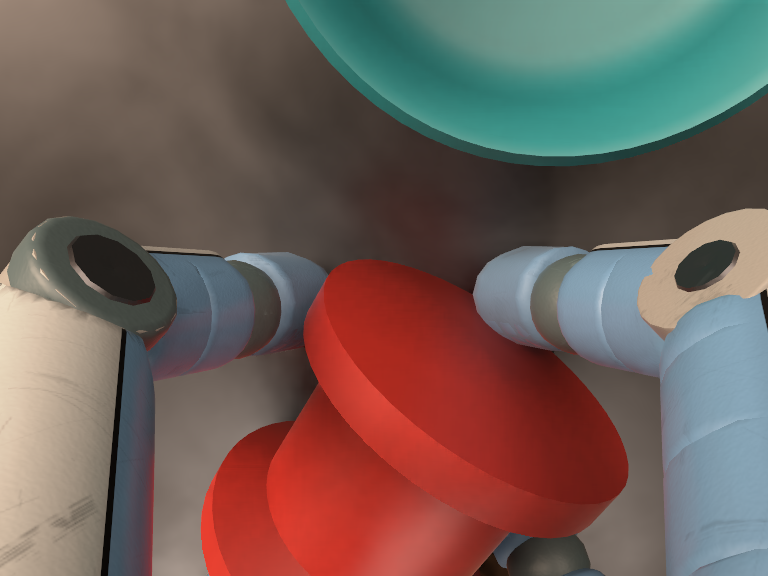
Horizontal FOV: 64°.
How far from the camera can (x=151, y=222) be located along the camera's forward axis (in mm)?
147

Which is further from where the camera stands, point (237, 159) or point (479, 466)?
point (237, 159)

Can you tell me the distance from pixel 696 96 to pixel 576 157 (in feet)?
0.07

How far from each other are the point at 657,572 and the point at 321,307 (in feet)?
0.49

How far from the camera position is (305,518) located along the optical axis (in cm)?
11.3

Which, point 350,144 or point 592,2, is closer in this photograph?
point 592,2

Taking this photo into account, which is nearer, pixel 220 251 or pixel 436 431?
pixel 436 431

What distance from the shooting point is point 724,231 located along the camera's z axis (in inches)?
3.28

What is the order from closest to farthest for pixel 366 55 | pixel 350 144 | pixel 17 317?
pixel 17 317
pixel 366 55
pixel 350 144

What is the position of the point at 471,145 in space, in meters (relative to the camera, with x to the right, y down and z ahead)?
(0.014, -0.023, 0.101)

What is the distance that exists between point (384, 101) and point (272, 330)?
0.05 metres

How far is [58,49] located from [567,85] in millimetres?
105

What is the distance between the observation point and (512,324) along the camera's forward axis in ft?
0.41

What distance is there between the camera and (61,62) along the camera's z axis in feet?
0.43

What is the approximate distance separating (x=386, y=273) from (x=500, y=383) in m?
0.03

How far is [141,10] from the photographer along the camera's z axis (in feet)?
0.42

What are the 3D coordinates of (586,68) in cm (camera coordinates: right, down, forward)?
(3.8, -4.1, 11.6)

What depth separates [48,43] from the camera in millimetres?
131

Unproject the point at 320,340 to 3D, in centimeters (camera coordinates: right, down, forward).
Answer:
(-1.1, 0.9, 10.3)

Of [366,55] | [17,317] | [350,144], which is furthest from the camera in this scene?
[350,144]

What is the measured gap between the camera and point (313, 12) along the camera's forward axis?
94 mm

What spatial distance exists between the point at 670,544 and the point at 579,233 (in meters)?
0.09

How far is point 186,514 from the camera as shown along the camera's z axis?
0.18m
